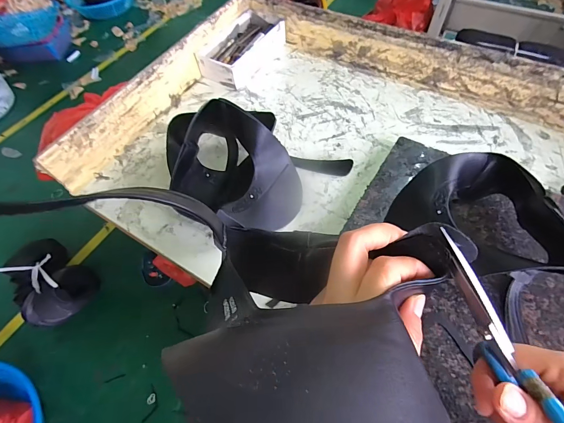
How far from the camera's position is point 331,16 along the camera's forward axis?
2.082ft

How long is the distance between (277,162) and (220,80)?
305 millimetres

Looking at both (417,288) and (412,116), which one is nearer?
(417,288)

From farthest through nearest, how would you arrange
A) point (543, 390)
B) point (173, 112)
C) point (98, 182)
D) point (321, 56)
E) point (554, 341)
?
point (321, 56), point (173, 112), point (98, 182), point (554, 341), point (543, 390)

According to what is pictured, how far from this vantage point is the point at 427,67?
0.604 meters

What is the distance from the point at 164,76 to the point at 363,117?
0.393 meters

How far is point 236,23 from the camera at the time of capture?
0.707 metres

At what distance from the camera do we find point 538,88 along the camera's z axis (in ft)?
1.728

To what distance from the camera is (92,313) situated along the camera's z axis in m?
1.288

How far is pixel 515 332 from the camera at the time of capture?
1.137 feet

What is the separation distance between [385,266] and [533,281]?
1.039 feet

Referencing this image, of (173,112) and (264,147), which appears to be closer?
(264,147)

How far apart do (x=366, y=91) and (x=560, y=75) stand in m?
0.304

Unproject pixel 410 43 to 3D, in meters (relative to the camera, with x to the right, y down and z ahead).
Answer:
(0.244, -0.318, 0.586)

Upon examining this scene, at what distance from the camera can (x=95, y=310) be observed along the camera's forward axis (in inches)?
50.82

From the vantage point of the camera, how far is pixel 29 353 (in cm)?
126.1

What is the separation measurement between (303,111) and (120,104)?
331mm

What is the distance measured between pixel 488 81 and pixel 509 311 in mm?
422

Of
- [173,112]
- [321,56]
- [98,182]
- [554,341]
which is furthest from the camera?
[321,56]

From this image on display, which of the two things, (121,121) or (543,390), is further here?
(121,121)

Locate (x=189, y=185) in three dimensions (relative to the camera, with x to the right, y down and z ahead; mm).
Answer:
(-144, -40, 483)

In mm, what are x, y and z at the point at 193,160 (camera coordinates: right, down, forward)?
(-139, -80, 489)

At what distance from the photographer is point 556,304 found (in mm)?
361
